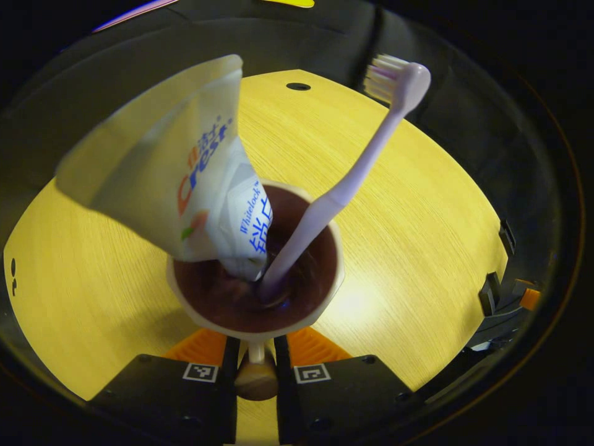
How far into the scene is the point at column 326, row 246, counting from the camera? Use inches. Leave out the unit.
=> 3.7
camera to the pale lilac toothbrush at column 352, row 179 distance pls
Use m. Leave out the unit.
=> 0.076
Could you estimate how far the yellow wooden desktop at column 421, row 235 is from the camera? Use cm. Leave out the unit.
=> 22.2
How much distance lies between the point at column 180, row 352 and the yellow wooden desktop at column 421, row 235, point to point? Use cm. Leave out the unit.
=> 27.4
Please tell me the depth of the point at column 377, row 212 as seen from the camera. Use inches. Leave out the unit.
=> 8.8
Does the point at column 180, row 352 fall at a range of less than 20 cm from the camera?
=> yep
